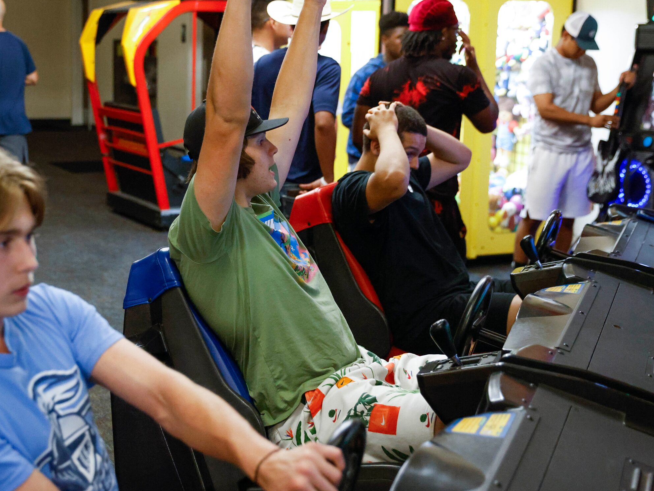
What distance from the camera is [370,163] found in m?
2.64

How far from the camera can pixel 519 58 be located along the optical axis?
499 cm

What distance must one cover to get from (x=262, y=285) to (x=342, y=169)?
340cm

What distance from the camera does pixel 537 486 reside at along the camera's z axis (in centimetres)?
111

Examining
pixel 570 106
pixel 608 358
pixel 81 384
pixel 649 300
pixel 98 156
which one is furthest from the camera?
pixel 98 156

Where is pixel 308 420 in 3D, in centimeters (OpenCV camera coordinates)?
(-4, 39, 181)

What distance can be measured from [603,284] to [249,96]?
3.52 feet

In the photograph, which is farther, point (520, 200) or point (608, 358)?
point (520, 200)

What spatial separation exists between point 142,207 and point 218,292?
4.69 m

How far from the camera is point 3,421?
3.65 ft

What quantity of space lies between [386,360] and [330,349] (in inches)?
19.8

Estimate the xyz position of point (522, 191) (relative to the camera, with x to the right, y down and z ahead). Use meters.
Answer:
(1.27, -0.35, 5.24)

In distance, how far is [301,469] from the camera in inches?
42.6

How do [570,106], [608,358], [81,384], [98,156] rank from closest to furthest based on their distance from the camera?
[81,384], [608,358], [570,106], [98,156]

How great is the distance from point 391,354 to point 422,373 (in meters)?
0.95

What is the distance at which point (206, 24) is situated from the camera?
31.6 ft

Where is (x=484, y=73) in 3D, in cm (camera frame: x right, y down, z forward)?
(96, -104, 486)

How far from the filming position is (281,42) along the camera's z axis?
3983 mm

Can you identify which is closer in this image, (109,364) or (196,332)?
(109,364)

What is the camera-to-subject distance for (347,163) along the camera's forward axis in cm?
510

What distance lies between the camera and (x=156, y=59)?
10.6 metres

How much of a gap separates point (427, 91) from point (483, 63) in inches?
55.2

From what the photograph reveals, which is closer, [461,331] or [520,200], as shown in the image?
[461,331]
